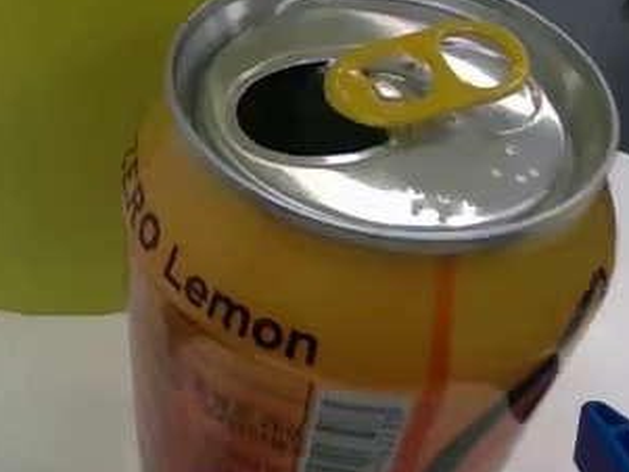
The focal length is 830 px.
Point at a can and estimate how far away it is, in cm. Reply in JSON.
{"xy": [352, 257], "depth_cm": 8.6}
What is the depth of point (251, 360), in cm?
9.3
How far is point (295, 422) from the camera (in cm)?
9.8
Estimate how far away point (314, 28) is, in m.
0.11
